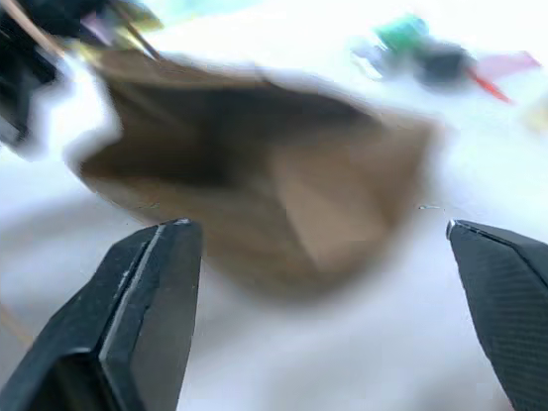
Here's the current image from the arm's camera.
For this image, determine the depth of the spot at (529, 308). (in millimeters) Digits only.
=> 68
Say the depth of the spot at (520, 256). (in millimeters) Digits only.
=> 71
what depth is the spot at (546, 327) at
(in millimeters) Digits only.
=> 64
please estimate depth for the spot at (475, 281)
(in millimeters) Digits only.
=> 89
